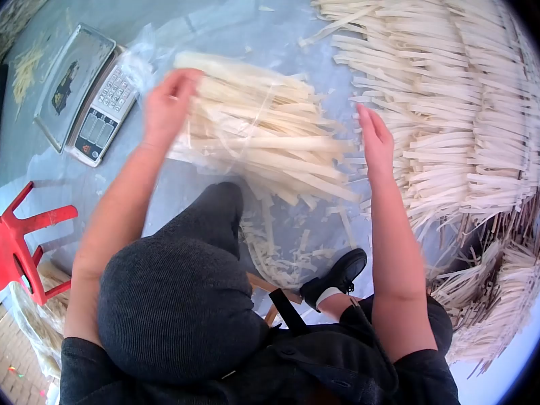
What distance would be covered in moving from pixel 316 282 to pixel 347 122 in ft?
1.619

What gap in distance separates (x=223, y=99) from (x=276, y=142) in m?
0.124

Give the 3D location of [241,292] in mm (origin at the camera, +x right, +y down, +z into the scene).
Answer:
(-27, 91, 192)

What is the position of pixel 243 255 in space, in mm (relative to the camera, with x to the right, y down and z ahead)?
(-74, 153, 583)

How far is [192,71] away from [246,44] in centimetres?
26.9

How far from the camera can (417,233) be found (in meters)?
0.677

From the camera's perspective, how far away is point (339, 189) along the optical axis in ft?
1.210

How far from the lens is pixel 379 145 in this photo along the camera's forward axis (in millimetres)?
298

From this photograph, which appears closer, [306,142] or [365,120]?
[365,120]

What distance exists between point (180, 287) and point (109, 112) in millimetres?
500

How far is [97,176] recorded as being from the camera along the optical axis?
0.459 m

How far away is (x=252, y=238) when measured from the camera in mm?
571

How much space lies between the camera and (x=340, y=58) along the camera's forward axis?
1.398ft

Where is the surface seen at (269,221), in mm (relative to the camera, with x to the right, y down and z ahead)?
(0, 51, 555)

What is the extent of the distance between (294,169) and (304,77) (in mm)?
248

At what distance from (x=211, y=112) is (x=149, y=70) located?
8.71 inches

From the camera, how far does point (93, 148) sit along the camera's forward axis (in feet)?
1.305

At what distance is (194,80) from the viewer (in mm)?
246

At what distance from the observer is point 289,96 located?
1.304ft
